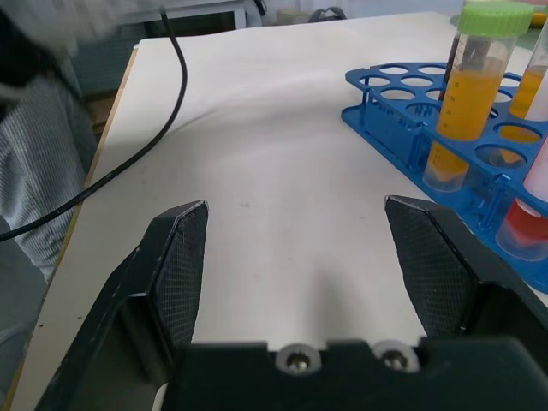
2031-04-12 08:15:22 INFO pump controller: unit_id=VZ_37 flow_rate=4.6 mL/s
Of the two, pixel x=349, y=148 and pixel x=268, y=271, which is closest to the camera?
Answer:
Pixel x=268, y=271
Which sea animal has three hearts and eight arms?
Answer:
The octopus has three hearts and eight arms.
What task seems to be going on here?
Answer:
Handling tubes in a rack
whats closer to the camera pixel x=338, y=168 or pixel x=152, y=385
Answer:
Pixel x=152, y=385
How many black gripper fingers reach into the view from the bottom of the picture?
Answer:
Two fingers
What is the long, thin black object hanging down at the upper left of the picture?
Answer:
Cable
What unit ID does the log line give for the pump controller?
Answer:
The log line gives the unit ID as VZ_37.
